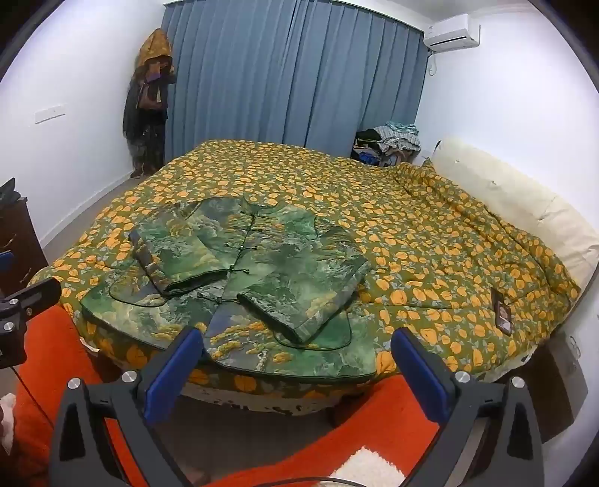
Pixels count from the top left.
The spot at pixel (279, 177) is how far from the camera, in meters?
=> approx. 1.11 m
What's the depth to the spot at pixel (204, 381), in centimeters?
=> approx. 31 cm
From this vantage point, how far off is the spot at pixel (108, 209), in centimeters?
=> approx. 63 cm
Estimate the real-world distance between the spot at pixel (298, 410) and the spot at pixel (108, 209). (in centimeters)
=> approx. 89 cm
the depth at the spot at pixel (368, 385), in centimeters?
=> approx. 35 cm
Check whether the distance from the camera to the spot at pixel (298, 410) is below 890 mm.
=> yes
